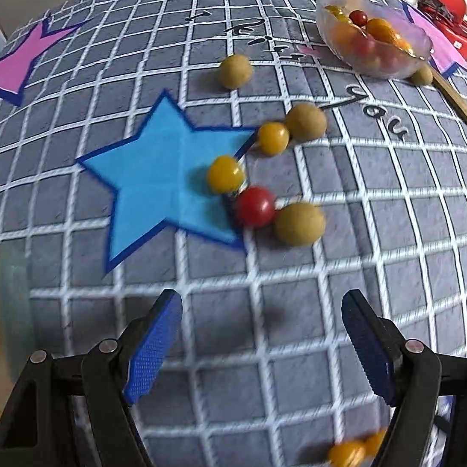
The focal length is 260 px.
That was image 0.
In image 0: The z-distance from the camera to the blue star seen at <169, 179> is 15.6 cm.
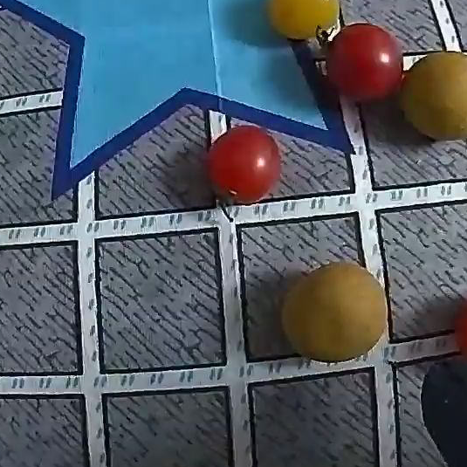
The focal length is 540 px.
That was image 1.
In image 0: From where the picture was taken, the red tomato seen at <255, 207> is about 13.8 cm away.
